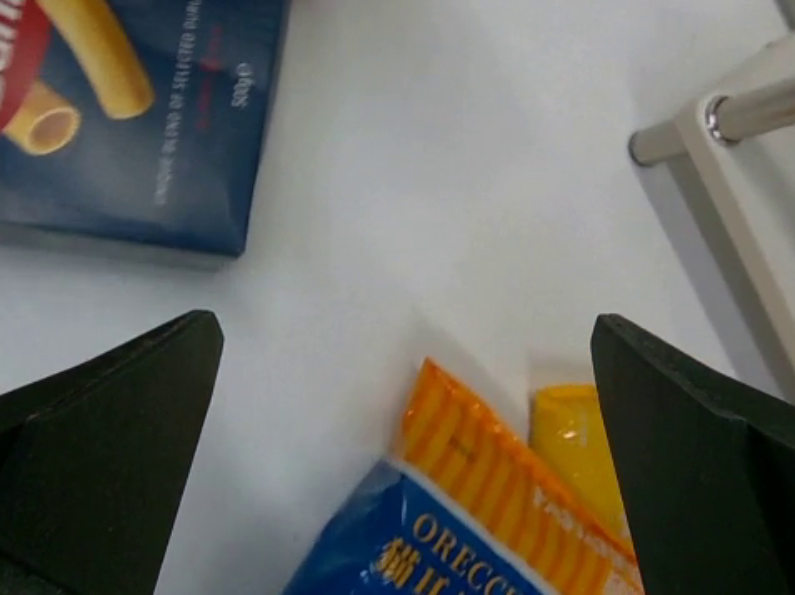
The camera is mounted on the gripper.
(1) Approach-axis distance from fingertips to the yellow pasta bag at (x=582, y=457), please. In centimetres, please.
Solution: Roughly 6.4 centimetres ahead of the tips.
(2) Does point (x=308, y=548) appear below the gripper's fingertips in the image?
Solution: Yes.
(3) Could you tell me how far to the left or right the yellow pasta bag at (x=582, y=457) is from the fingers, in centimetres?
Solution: It's 9.2 centimetres to the right.
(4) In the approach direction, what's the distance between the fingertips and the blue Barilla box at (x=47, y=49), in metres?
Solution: It's 0.120 metres.
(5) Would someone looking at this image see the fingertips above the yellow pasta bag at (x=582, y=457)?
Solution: Yes.
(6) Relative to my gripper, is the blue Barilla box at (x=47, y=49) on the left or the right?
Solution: Going by the photo, left.
